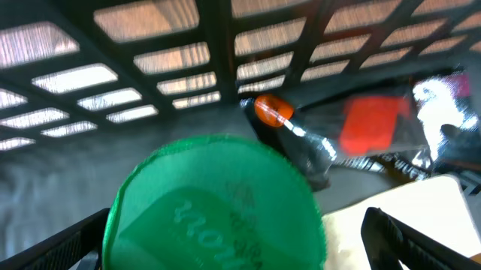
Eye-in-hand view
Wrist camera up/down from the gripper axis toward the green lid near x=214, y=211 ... up
